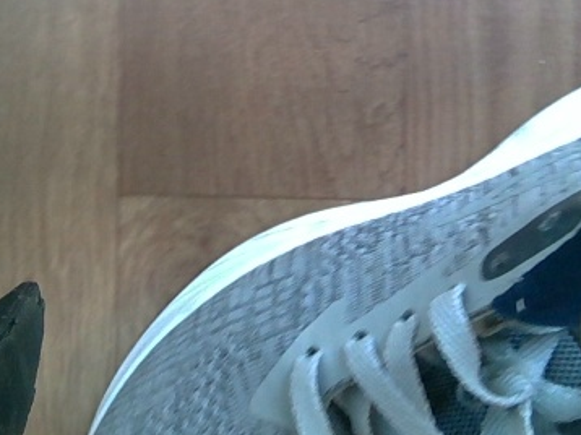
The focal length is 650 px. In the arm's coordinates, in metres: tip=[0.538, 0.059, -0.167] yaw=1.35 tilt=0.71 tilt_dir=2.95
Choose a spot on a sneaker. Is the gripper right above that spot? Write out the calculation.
Sneaker: pixel (369, 369)
Where the gripper would land: (291, 295)
Gap right in the image ≈ 0.018 m
Gap up in the image ≈ -0.016 m
Image right, in the arm's axes = (cos(yaw), sin(yaw)) = (cos(1.35), sin(1.35)) = (0.219, 0.976)
Image up, in the arm's axes = (-sin(yaw), cos(yaw)) = (-0.976, 0.219)
Move = gap right × image right + gap up × image up = 0.018 × (0.219, 0.976) + (-0.016) × (-0.976, 0.219) = (0.020, 0.014) m
New position = tip + move = (0.538, 0.059) + (0.020, 0.014) = (0.558, 0.073) m
Distance to move = √(0.020² + 0.014²) = 0.024 m
Lined up (within 0.02 m)? 0.024 ≥ 0.02, so no
